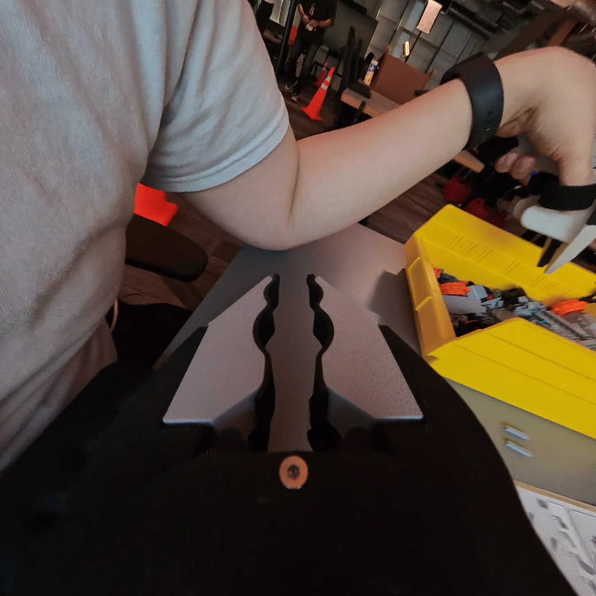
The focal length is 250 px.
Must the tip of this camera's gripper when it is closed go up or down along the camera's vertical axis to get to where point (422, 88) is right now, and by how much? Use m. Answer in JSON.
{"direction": "up", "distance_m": 1.690}

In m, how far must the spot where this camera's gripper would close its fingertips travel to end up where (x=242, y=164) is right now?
0.106

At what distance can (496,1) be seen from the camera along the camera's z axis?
461.0 cm

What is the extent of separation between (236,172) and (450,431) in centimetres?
20.5

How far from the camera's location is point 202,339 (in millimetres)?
89

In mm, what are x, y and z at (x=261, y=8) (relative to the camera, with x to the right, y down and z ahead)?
(-421, -3368, 2913)

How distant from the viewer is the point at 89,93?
8.9 centimetres

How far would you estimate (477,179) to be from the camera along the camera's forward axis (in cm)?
333.2

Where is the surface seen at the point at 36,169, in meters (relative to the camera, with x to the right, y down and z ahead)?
(-0.085, -0.042, 0.082)

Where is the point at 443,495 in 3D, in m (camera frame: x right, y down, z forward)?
(0.027, 0.037, 0.047)

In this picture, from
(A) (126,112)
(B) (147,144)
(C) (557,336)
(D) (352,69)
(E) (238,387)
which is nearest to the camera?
(E) (238,387)

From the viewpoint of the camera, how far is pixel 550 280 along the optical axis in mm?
363

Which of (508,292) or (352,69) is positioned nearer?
(508,292)

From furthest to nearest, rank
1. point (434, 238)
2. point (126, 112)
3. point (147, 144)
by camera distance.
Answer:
point (434, 238) > point (147, 144) > point (126, 112)

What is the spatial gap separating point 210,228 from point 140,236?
1.152 m

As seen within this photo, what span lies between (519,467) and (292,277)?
271 millimetres

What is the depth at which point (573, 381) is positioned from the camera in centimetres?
21.4

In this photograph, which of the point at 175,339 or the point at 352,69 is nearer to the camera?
the point at 175,339

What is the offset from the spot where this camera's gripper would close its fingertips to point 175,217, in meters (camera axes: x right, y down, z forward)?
(-0.671, -0.430, 1.223)

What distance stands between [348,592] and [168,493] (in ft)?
0.112

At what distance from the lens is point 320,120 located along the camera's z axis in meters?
4.021

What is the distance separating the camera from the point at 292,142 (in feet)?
0.717

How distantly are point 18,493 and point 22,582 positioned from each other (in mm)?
98

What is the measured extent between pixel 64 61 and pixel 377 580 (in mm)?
153

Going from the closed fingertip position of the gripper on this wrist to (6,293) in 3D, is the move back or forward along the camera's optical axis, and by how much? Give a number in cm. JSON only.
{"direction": "back", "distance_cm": 7.2}

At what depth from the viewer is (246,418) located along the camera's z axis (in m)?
0.069

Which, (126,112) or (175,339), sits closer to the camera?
(126,112)
